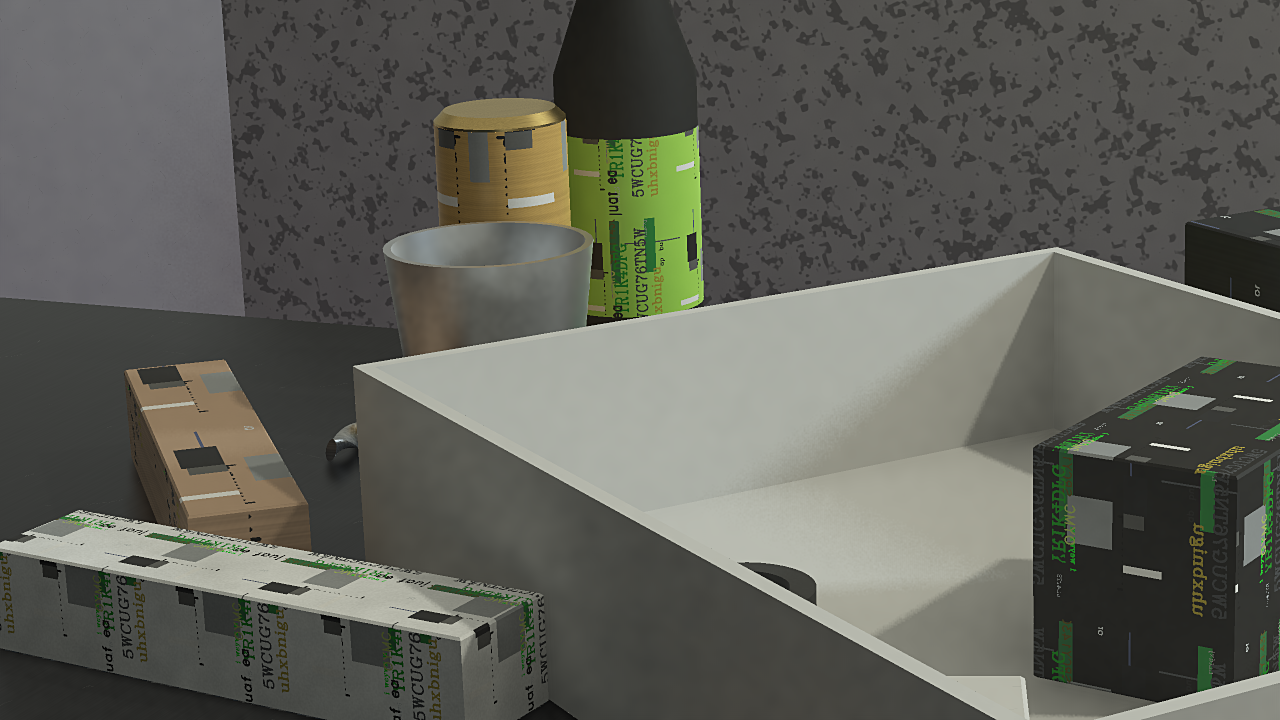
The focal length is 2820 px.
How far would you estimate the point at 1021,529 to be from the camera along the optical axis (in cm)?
100.3

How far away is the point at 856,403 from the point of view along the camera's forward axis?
1074mm

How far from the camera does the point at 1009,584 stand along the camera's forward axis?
0.949 metres

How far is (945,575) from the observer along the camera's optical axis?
960 millimetres

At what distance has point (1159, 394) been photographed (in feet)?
2.938

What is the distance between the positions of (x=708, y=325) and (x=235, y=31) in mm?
786

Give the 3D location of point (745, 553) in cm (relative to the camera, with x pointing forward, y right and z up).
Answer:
(98.9, 3.7, -6.8)

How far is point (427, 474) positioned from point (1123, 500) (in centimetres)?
23.4

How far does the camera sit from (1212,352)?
3.369ft

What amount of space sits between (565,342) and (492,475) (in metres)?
0.132

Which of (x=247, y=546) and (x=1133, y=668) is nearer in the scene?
(x=1133, y=668)

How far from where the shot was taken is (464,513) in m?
0.909

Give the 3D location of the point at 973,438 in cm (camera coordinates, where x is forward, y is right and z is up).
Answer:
(110.4, 13.1, -3.1)

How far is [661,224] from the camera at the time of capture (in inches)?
45.92

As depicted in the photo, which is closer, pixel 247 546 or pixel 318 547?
pixel 247 546

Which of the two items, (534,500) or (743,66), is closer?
(534,500)

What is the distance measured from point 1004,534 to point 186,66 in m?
3.091
